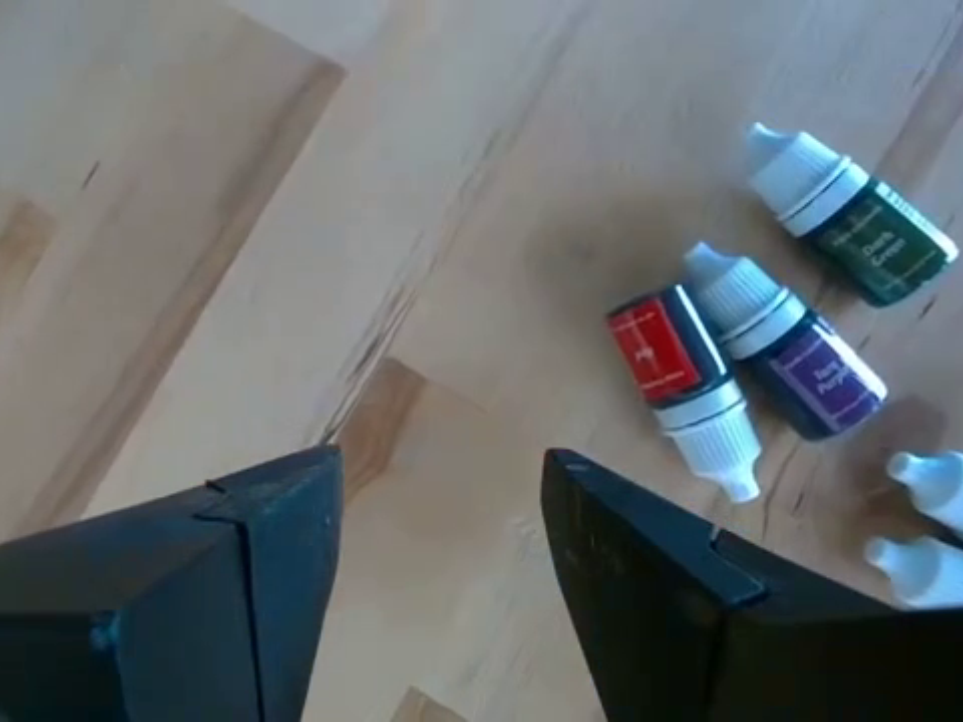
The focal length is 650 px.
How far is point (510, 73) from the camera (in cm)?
16.0
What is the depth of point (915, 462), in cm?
13.7
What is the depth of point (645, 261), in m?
0.154
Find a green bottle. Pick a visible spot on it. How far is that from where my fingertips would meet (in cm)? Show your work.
Where the fingertips would meet: pixel (454, 472), depth ≈ 10.9 cm
Green bottle: pixel (843, 211), depth ≈ 13.7 cm
Forward = object depth − fingertip depth = 13.7 − 10.9 = 2.8 cm
Right of the fingertips ≈ 8.5 cm
Down from the fingertips ≈ -5.0 cm
Total distance = √(forward² + right² + down²) = √(2.8² + 8.5² + (-5.0)²) = 10.3 cm
